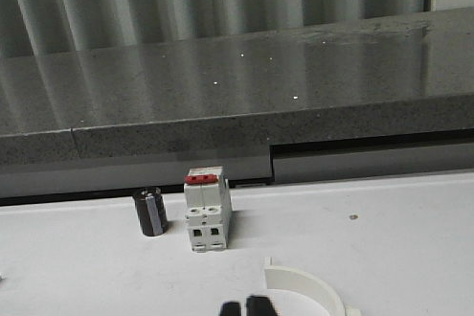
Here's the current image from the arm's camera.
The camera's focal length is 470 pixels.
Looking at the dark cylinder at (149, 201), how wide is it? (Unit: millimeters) 29 millimeters.
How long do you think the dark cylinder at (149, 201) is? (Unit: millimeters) 51 millimeters.
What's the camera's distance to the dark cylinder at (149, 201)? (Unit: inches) 19.2 inches.
